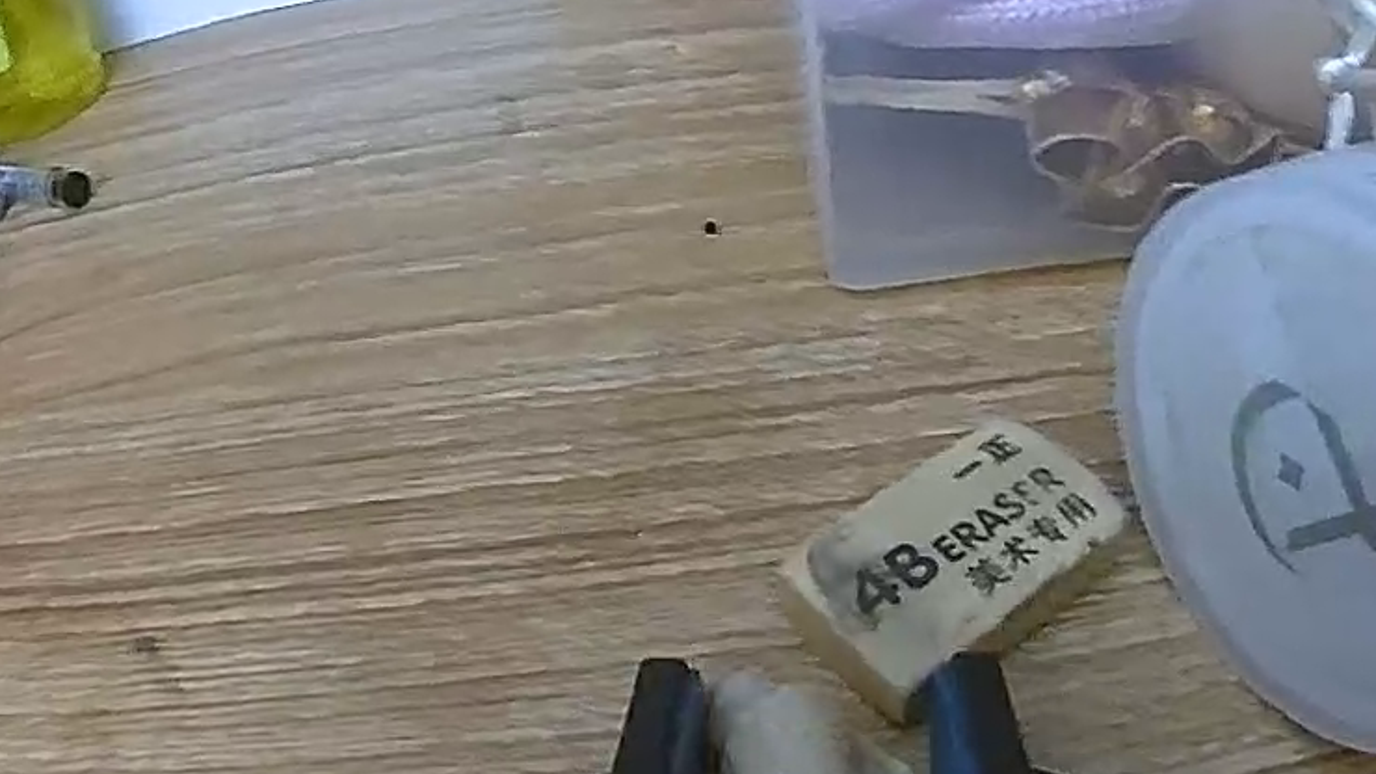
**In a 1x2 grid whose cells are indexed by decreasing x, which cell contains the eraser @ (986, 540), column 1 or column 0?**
column 0

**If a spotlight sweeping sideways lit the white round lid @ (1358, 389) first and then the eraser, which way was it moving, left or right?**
left

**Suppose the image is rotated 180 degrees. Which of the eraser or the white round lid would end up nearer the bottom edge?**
the white round lid

